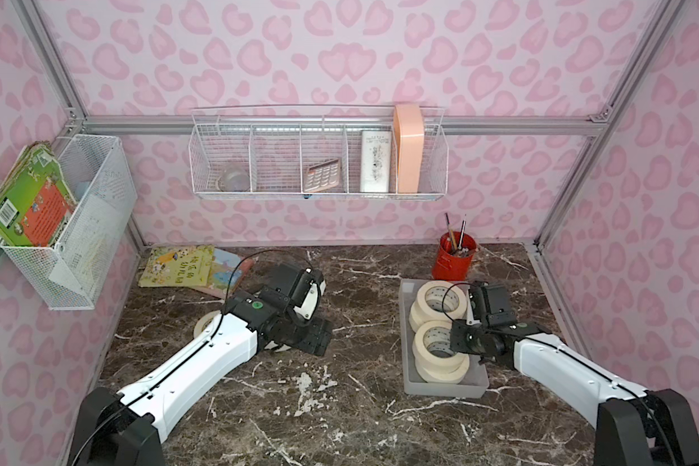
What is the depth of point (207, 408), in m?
0.925
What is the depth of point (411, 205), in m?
1.179
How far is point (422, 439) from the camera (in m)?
0.875
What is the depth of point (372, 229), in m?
1.243
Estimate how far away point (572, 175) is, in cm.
108.4
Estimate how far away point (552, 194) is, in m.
1.154
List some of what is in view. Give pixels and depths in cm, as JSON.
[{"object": "green red book", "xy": [33, 203], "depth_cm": 73.3}, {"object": "white patterned card", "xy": [375, 144], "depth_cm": 93.7}, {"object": "yellow picture book", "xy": [168, 266], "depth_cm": 117.9}, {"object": "clear tape roll", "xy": [235, 177], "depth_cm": 94.6}, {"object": "long white wire shelf", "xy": [358, 152], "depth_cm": 95.6}, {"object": "small pink calculator", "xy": [322, 176], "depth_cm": 96.2}]
